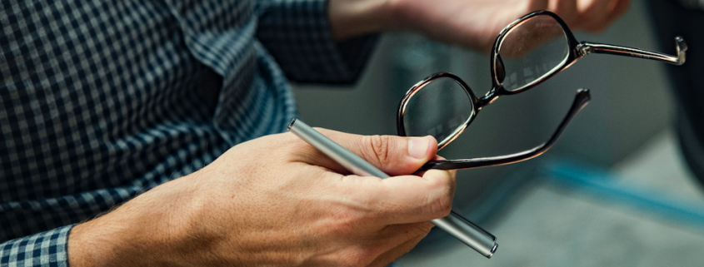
How far back from the lens is the eyeglasses at (509, 76)?
A. 24.2 cm B. 38.3 cm
-> B. 38.3 cm
What's your best estimate of how long the dark eyeglass frame at (501, 91) is?
A. 16.8 cm B. 8.2 cm C. 34.3 cm D. 4.0 cm
-> A. 16.8 cm
Give me a length estimate for the eyeglasses at (509, 76).
A. 9.0 cm B. 17.1 cm
-> B. 17.1 cm
In the real world, how wide is the eyeglass lens at (532, 51)?
A. 2.3 cm B. 5.0 cm
-> B. 5.0 cm
